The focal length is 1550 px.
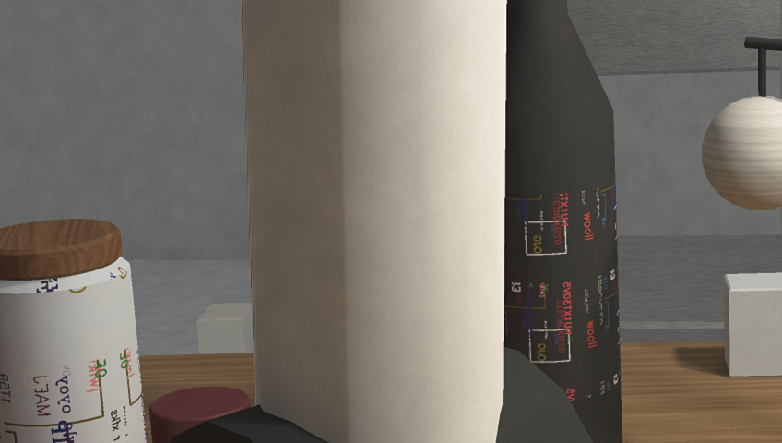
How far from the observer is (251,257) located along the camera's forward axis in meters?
0.481

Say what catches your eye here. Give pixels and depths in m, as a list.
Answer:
- ball [746, 152]: 0.743 m

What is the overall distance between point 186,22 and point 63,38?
345 millimetres

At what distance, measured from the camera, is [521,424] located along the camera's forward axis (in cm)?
49.5

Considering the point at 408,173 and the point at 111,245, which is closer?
the point at 408,173

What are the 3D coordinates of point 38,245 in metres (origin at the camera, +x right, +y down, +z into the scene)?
(-0.168, 0.012, 0.736)

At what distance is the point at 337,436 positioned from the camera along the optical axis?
46.1 centimetres

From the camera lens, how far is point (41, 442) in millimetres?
745

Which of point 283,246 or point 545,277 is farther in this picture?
point 545,277

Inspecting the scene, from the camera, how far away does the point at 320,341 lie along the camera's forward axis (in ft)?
1.492

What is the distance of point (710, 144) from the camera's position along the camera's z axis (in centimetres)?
75.8

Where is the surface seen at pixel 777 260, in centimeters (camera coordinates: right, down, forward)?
(47.4, 4.8, 189.7)

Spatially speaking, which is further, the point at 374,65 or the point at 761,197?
the point at 761,197

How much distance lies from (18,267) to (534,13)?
0.931ft

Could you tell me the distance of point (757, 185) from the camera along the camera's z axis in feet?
2.448

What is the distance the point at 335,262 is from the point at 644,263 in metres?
1.512

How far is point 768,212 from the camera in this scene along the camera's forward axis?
3.744 meters

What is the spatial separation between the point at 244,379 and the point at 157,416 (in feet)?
0.576
